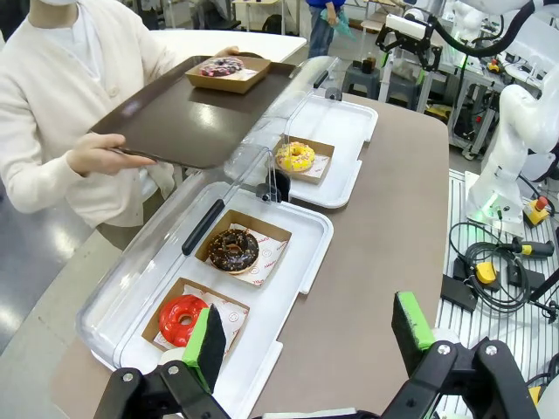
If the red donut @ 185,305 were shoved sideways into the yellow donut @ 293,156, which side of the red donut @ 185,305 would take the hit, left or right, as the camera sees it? right
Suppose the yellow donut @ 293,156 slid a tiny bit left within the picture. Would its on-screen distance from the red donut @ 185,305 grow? no
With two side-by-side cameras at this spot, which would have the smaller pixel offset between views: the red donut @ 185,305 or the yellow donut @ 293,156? the yellow donut
